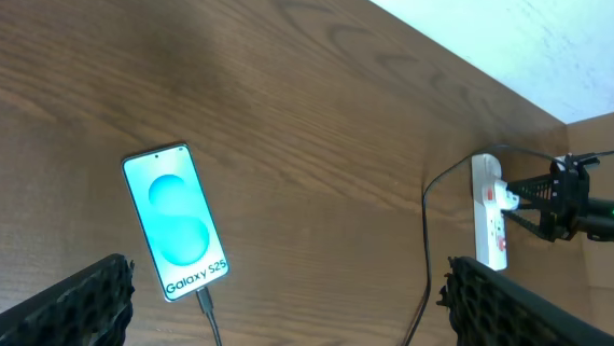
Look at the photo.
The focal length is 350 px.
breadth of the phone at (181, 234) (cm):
6.6
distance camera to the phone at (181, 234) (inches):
13.9
